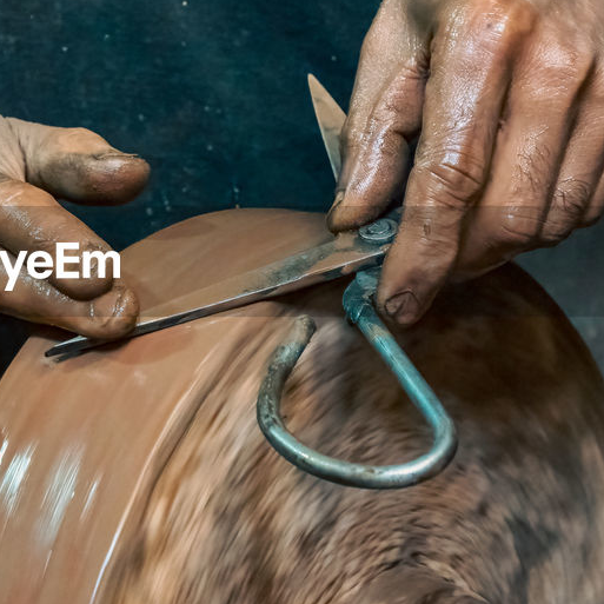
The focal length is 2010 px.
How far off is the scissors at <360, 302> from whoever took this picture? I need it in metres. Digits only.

0.714

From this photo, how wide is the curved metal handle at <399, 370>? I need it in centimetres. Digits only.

6.7

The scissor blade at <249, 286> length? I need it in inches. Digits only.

5.0

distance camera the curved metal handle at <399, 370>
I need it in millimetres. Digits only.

684

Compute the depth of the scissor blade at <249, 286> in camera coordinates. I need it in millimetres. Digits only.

708

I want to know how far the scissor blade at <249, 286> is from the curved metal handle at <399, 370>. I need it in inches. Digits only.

2.5

